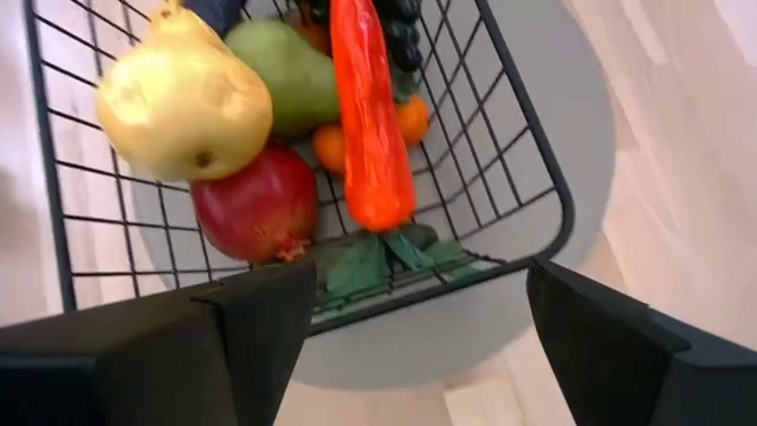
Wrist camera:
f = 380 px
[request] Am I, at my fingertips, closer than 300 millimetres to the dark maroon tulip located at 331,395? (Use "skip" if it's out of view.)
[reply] skip
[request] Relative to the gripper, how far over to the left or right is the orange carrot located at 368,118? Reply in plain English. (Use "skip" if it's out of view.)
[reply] The sideways correction needed to align the end effector with the orange carrot located at 368,118 is 16 millimetres to the left.
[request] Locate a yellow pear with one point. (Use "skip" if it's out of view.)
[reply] 178,101
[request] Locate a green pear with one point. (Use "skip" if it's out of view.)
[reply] 284,71
